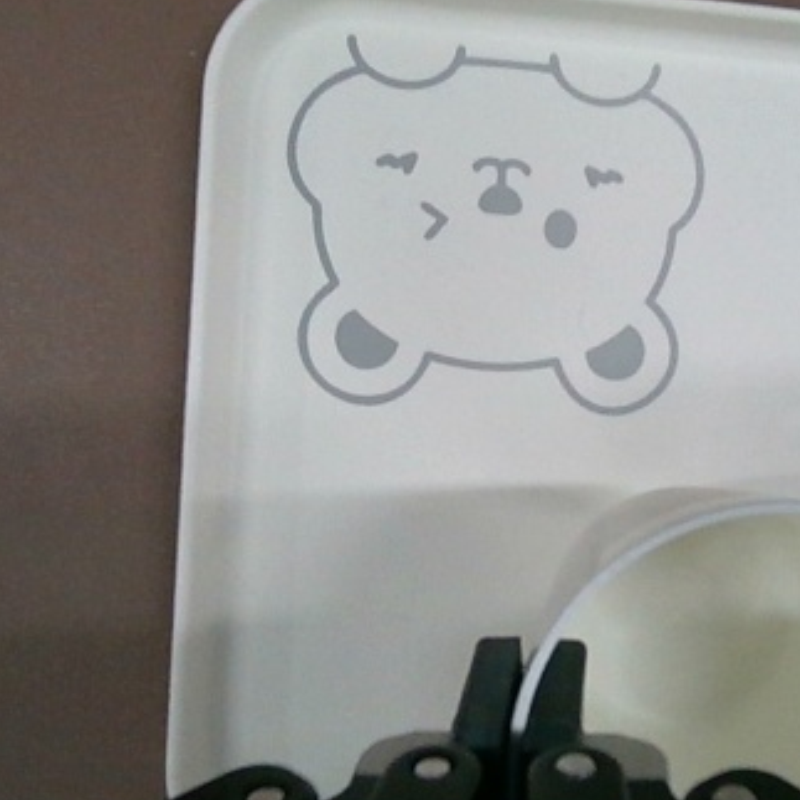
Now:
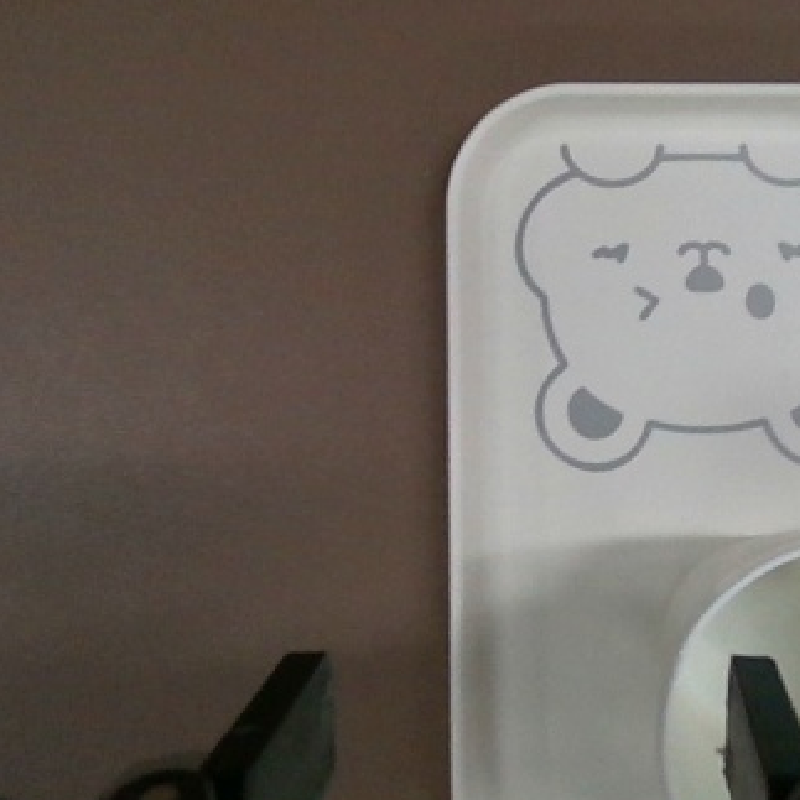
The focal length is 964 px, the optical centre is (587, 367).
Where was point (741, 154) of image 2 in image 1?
[551, 65]
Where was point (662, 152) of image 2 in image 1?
[463, 55]
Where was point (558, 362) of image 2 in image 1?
[328, 280]
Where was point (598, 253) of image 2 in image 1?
[382, 161]
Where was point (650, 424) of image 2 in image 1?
[427, 356]
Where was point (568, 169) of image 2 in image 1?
[354, 64]
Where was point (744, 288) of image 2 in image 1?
[543, 213]
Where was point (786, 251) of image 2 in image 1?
[593, 176]
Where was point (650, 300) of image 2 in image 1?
[437, 219]
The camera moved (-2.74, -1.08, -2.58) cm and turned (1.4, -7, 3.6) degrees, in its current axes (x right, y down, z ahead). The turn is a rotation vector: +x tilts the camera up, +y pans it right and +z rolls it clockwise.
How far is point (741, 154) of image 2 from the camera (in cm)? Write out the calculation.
In image 1: (551, 65)
Lens distortion: small
With the camera's turn undone = (551, 65) rotated by (-1.4, 7, -3.6) degrees = (651, 89)
Shift in x = 651 - 741 = -90 px
Pixels from centre = 651 - 587 = 64 px
Depth = (focal length * move right - pixels from centre * move ahead) / shift = (964 * (-2.74) - 64 * (-2.58)) / (-90) = (-2641.36 - (-165.12)) / (-90) = -2476.24 / (-90) = 27.5 cm
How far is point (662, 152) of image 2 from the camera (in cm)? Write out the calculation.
In image 1: (463, 55)
Lens distortion: small
With the camera's turn undone = (463, 55) rotated by (-1.4, 7, -3.6) degrees = (564, 88)
Shift in x = 564 - 662 = -98 px
Pixels from centre = 564 - 587 = -23 px
Depth = (focal length * move right - pixels from centre * move ahead) / shift = (964 * (-2.74) - (-23) * (-2.58)) / (-98) = (-2641.36 - 59.34) / (-98) = -2700.7 / (-98) = 27.6 cm
